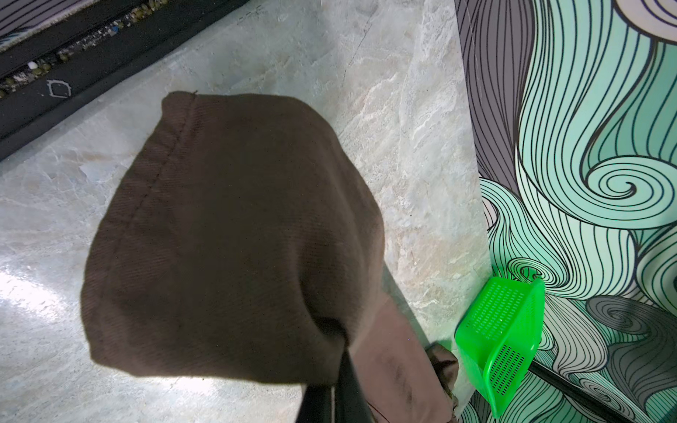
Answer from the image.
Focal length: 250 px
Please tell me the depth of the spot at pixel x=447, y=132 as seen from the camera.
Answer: 40 cm
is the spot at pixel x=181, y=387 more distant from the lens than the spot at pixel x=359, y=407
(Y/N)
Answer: Y
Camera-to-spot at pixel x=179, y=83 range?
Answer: 18 cm
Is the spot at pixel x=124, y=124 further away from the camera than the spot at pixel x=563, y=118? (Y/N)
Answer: N
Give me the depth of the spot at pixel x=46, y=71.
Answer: 17 cm
